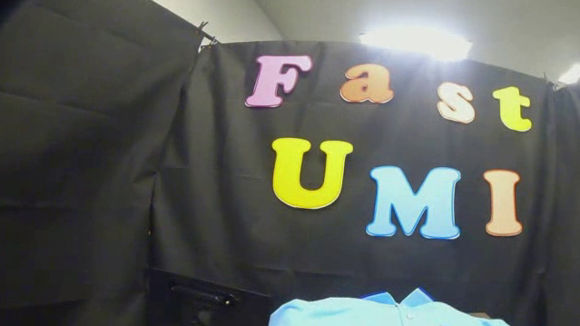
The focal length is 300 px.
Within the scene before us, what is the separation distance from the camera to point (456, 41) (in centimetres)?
252.4

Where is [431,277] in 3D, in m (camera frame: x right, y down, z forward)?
(0.507, 0.477, 0.919)

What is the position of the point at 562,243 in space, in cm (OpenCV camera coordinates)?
(102.5, 31.5, 73.9)

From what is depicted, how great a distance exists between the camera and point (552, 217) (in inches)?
32.79

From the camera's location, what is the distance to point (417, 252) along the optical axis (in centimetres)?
96.2

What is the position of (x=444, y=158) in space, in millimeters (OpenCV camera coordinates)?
(588, -37, 1041)

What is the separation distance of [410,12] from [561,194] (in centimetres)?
237.7

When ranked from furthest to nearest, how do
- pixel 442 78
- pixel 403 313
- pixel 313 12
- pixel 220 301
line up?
pixel 313 12 → pixel 442 78 → pixel 220 301 → pixel 403 313

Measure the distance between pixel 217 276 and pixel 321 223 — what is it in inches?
19.04

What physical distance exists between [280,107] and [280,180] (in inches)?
14.22

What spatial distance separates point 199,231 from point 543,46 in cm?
341.8

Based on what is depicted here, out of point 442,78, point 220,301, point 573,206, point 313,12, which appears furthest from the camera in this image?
point 313,12

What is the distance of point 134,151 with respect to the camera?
42.35 inches

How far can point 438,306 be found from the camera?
408mm

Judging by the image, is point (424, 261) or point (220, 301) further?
point (424, 261)

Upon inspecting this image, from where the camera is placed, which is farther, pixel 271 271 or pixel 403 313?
pixel 271 271

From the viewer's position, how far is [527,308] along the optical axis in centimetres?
75.6

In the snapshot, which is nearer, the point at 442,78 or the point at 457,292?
the point at 457,292

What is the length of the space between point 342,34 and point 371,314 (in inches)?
126.90

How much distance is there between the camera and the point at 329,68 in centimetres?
128.3

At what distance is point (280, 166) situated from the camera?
1.200 metres

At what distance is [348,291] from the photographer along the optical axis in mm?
982

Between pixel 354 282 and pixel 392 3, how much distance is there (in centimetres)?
268.6
